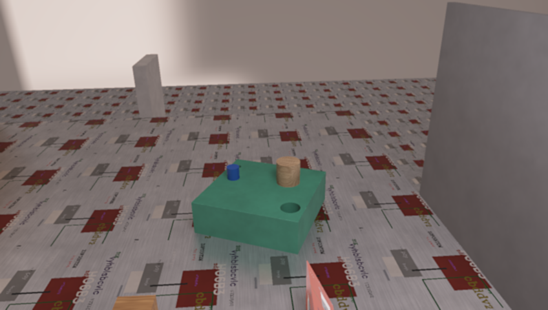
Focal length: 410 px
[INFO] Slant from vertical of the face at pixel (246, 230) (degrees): 0
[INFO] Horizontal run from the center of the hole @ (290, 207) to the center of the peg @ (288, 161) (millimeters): 79
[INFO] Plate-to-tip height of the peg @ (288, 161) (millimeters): 36
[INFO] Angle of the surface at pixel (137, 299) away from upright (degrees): 90
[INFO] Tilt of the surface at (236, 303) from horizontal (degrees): 0
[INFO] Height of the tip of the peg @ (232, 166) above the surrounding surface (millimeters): 20
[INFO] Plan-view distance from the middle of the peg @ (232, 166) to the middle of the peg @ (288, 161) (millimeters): 90
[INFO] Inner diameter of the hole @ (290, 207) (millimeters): 29
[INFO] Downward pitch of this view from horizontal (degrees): 24
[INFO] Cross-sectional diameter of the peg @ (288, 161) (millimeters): 37
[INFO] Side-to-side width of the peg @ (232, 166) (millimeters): 20
